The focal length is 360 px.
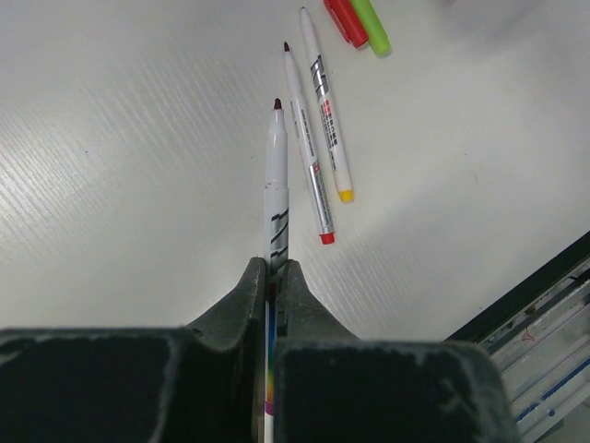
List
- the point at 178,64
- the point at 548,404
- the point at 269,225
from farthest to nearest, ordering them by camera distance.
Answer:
the point at 548,404 → the point at 178,64 → the point at 269,225

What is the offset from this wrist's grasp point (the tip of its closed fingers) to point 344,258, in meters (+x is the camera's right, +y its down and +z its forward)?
(0.034, 0.006, 0.105)

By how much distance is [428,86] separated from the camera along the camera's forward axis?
25.8 centimetres

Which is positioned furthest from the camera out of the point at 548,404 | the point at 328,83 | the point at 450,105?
the point at 548,404

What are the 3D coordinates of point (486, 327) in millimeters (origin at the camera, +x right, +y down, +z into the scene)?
(154, 83, 287)

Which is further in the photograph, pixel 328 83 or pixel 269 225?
pixel 328 83

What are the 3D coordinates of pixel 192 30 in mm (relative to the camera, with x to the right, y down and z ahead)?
(-63, -120, 223)

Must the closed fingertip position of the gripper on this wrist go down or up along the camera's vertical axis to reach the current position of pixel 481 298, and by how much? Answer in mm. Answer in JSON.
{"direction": "down", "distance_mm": 40}

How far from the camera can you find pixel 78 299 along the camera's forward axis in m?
0.220

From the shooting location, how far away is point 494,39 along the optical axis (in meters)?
0.267

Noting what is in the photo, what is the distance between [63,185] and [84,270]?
53 mm

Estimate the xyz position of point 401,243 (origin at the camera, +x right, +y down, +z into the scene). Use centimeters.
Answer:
(7.8, 1.4, 26.3)

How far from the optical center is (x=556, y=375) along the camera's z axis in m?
0.300

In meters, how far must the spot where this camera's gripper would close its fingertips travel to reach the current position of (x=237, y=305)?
0.057

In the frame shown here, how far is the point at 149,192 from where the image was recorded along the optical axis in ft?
0.735

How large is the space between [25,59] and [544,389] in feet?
1.448

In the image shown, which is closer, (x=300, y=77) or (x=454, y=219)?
(x=300, y=77)

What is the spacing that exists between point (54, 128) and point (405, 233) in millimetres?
237

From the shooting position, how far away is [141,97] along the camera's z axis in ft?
0.720

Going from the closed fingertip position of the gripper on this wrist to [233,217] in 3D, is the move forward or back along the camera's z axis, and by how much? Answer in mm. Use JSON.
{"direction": "forward", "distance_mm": 87}

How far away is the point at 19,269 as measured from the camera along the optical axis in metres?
0.212

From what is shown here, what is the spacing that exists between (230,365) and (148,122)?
0.209 meters

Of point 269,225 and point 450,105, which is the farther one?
point 450,105

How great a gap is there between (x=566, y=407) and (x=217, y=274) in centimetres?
31.1

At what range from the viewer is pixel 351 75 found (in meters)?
0.246

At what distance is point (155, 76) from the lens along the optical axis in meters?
0.220

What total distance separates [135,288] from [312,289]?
4.52 inches
